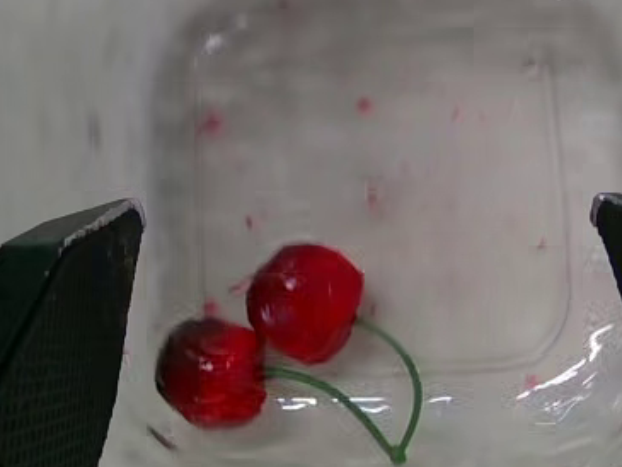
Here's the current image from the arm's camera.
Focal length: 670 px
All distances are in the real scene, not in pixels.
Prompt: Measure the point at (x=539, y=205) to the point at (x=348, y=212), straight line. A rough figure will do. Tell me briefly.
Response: 52 millimetres or so.

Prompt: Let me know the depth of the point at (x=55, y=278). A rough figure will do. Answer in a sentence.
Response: The point at (x=55, y=278) sits about 70 millimetres away.

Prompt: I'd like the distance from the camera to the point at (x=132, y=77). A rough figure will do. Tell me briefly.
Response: About 191 millimetres from the camera.

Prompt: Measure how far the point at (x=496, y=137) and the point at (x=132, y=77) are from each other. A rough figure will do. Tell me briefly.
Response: Roughly 105 millimetres in a straight line.

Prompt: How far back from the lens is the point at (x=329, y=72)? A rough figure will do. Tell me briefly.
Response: 186 millimetres or so.

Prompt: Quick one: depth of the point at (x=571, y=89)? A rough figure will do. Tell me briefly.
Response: Roughly 178 millimetres from the viewpoint.

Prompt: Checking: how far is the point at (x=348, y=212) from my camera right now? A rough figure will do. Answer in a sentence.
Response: It's roughly 186 millimetres from the lens.

